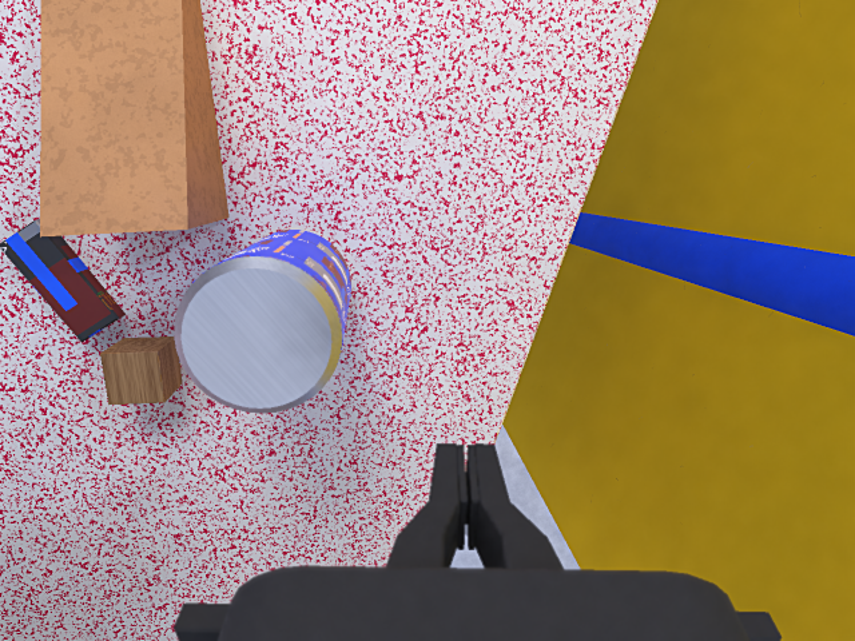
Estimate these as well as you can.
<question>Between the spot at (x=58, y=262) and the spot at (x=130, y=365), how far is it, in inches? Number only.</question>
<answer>3</answer>
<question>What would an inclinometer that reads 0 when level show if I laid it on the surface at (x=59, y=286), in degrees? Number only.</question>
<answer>0</answer>
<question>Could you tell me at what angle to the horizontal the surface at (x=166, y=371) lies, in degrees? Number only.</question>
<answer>88</answer>
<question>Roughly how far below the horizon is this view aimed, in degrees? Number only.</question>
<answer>74</answer>
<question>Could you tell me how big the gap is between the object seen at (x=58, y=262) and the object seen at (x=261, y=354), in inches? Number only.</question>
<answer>3</answer>
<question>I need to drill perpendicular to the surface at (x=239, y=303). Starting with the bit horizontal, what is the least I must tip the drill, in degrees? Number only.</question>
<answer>90</answer>
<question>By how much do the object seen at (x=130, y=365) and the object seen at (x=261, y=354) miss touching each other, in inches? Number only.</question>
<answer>2</answer>
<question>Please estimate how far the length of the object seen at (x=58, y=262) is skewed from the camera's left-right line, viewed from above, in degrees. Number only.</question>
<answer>58</answer>
